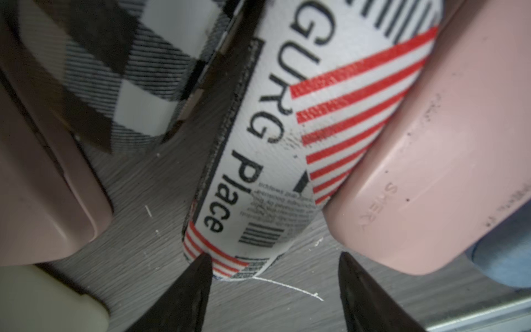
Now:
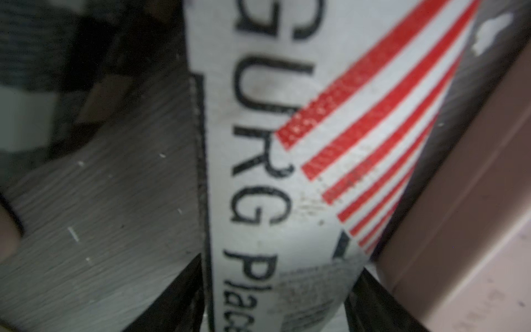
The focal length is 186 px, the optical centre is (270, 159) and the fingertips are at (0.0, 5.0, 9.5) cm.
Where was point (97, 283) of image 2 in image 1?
[162, 252]
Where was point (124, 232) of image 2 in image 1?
[185, 206]
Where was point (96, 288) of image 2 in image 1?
[161, 256]
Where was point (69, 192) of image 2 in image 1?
[148, 178]
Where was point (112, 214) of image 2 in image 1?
[177, 192]
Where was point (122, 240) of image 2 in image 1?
[183, 212]
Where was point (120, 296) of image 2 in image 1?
[179, 262]
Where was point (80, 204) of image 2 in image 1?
[155, 186]
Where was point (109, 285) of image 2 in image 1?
[171, 253]
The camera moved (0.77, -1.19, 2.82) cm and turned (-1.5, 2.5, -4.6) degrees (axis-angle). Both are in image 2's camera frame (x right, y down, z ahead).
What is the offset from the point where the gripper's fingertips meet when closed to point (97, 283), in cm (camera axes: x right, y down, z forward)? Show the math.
Same point in image 1: (162, 252)
Lens distortion: small
With the camera's turn undone = (162, 252) rotated by (1.5, -2.5, 4.6) degrees = (145, 239)
Shift in x = 145 - 97 = 48 px
Pixels from centre = 145 - 270 = -125 px
Depth = (focal length * move right - pixels from centre * move ahead) / shift = (186 * 0.77 - (-125) * 2.82) / 48 = (143.22 - (-352.5)) / 48 = 495.72 / 48 = 10.3 cm
Right of the camera: about -9.6 cm
Down from the camera: about 6.4 cm
From the fingertips = (right, down, depth) - fingertips = (-9.6, 6.4, 10.3) - (0.0, 5.0, 9.5) = (-9.6, 1.4, 0.8) cm
Between the fingers? no
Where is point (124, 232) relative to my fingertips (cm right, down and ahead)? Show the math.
Same point in image 1: (185, 206)
Lens distortion: small
With the camera's turn undone = (185, 206) rotated by (1.5, -2.5, 4.6) degrees = (172, 194)
Shift in x = 172 - 124 = 48 px
Pixels from centre = 172 - 270 = -98 px
Depth = (focal length * move right - pixels from centre * move ahead) / shift = (186 * 0.77 - (-98) * 2.82) / 48 = (143.22 - (-276.36)) / 48 = 419.58 / 48 = 8.7 cm
Right of the camera: about -6.9 cm
Down from the camera: about 3.2 cm
From the fingertips = (right, down, depth) - fingertips = (-6.9, 3.2, 8.7) - (0.0, 5.0, 9.5) = (-6.9, -1.8, -0.8) cm
Between the fingers? no
